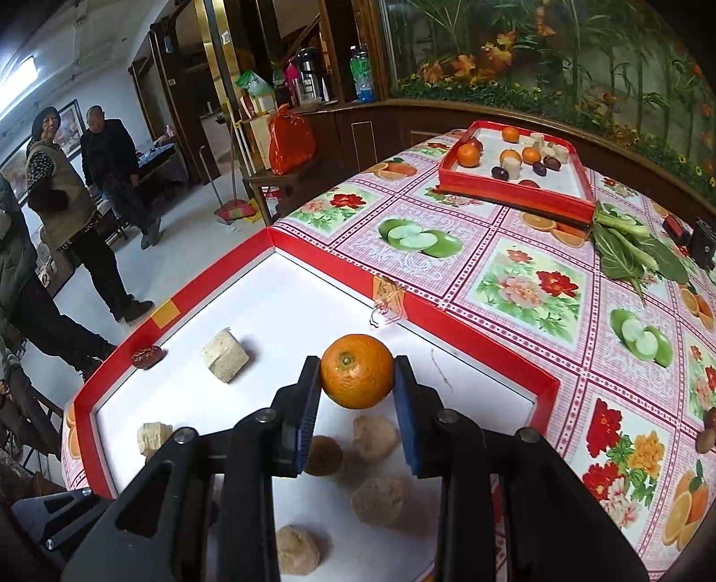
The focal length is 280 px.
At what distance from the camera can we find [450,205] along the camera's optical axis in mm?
295

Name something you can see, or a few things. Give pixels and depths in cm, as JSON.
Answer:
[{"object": "orange", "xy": [357, 372], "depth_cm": 10.5}]

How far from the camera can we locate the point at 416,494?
11.1cm

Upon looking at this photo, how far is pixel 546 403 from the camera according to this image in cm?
11.6

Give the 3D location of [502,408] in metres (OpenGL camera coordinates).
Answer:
(0.086, -0.066, -0.135)

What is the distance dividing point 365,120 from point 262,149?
21.43 inches

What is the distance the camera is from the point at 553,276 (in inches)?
7.80

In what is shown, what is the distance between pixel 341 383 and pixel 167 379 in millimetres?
162

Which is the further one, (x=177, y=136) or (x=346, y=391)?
(x=177, y=136)

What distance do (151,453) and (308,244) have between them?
194 mm

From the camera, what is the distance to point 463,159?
1.121 ft

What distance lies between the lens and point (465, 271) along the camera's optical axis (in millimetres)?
219

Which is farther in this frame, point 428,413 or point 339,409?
point 339,409

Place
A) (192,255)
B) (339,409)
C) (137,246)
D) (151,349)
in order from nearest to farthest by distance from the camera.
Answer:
(339,409) < (151,349) < (192,255) < (137,246)

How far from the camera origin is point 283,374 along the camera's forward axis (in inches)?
6.67

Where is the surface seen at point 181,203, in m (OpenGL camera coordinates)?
(-2.076, 1.104, -2.690)

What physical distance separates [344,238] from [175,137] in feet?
12.433

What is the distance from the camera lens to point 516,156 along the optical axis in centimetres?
30.5
